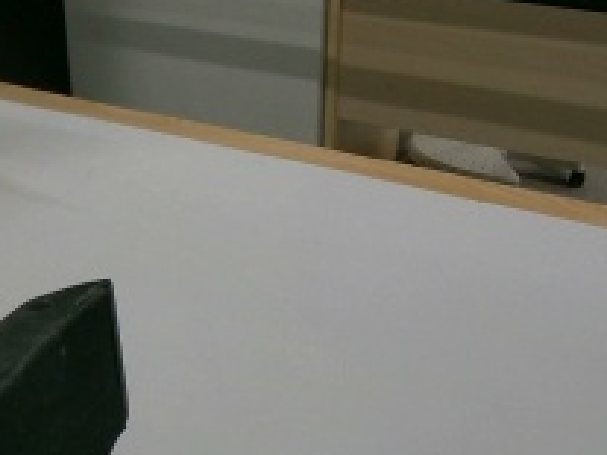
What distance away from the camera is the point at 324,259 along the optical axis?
1.149 ft

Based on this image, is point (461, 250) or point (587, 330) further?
point (461, 250)

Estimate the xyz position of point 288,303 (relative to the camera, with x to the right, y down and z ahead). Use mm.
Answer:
(-6, 37, 309)

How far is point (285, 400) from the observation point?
0.247m

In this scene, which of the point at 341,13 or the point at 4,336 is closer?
the point at 4,336

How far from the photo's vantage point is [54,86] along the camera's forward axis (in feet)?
5.241

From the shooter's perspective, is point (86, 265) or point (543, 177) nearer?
point (86, 265)

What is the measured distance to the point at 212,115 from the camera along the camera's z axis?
5.755ft

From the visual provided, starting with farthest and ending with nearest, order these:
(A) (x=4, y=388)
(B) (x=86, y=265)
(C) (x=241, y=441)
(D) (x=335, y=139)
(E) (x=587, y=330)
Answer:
(D) (x=335, y=139)
(B) (x=86, y=265)
(E) (x=587, y=330)
(C) (x=241, y=441)
(A) (x=4, y=388)

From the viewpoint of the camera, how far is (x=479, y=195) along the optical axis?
496mm

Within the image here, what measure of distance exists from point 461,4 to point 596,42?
0.971 ft

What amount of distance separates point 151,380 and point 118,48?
1668 mm

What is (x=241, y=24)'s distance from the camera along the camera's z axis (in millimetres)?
1607

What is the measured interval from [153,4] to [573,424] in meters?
1.651

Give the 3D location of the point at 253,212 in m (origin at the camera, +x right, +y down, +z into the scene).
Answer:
(-0.030, -0.009, 0.402)

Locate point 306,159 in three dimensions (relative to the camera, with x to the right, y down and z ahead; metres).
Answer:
(0.004, -0.057, 0.547)

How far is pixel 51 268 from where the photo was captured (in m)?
0.334

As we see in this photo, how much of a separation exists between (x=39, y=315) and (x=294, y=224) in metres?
0.307

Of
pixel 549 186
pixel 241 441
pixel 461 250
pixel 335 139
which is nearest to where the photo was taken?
pixel 241 441

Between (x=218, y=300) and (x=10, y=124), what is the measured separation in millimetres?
321

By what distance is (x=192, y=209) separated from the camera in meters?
0.402

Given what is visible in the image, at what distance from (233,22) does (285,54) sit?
0.156 m

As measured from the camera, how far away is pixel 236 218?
395 mm
